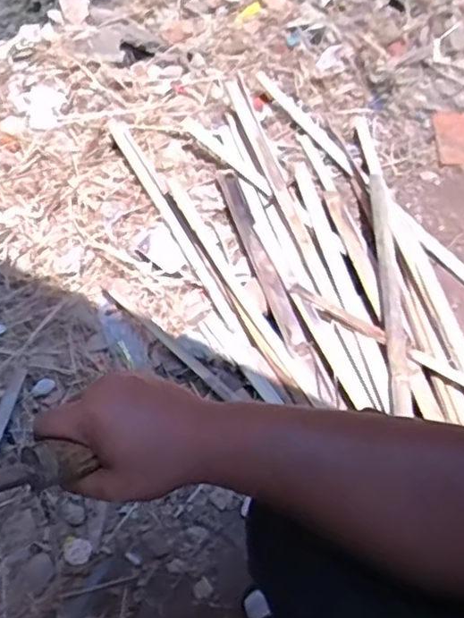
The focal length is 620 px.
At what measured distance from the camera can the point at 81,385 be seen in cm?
97.4

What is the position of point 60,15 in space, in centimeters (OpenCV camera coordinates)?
(-41.9, -71.1, 154.5)

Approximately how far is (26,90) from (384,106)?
77.7cm

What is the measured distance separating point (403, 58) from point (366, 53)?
11.2 cm

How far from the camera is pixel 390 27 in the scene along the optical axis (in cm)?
152.9

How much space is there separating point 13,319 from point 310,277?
0.502 metres

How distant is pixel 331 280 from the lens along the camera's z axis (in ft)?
3.423

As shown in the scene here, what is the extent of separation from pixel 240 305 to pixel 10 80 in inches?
32.11

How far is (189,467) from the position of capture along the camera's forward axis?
0.411m

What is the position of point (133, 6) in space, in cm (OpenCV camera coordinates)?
(-24.5, -74.5, 157.9)

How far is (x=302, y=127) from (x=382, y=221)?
12.01 inches

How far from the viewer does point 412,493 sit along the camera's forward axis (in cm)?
40.0

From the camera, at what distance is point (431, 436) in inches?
16.30

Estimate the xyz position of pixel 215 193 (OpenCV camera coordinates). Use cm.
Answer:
(-3.1, -21.4, 117.9)

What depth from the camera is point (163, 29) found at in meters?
1.523

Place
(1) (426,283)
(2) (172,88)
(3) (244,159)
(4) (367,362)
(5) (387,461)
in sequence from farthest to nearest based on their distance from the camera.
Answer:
(2) (172,88), (3) (244,159), (1) (426,283), (4) (367,362), (5) (387,461)

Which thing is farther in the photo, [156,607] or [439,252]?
[439,252]

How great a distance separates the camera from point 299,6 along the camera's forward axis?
1.573 meters

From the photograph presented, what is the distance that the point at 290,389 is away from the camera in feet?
3.070

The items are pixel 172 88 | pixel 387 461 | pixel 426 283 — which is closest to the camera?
pixel 387 461

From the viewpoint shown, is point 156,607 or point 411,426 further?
point 156,607

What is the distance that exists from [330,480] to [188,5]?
1478mm

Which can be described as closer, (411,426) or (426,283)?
(411,426)
